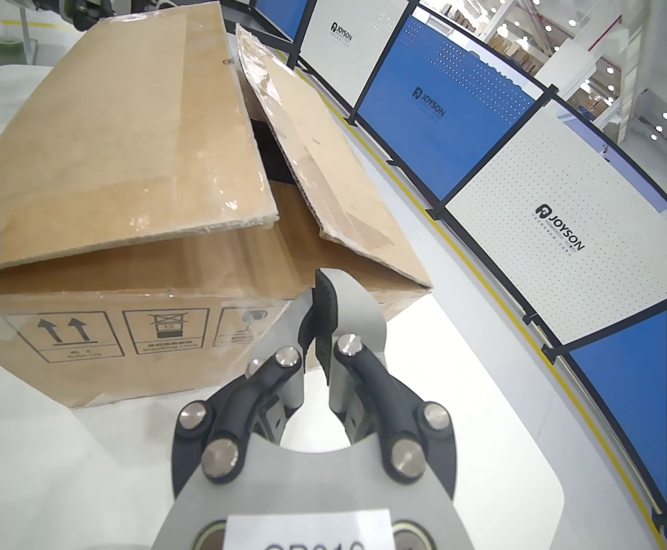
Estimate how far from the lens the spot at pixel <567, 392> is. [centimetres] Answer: 165.0 cm
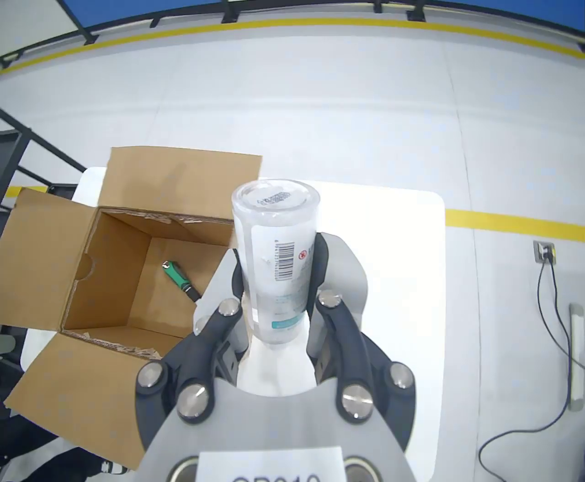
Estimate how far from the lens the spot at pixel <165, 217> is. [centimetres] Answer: 39.0 cm
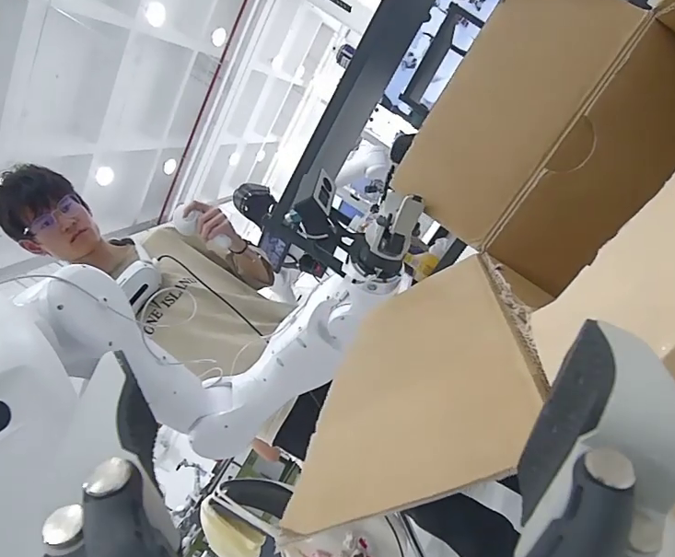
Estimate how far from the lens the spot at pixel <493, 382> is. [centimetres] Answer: 21.0 cm
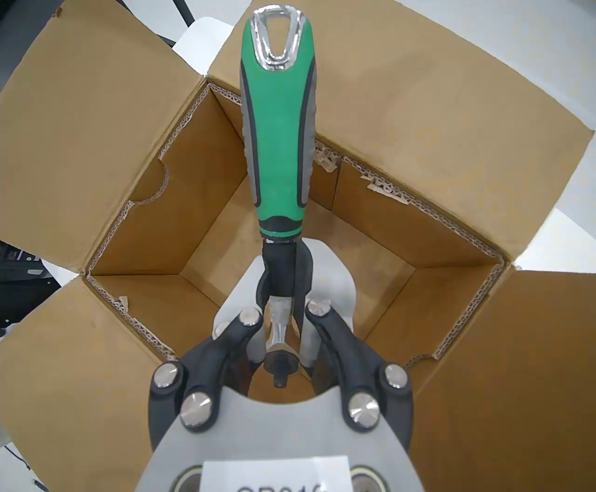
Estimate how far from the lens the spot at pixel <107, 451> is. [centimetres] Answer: 16.4 cm
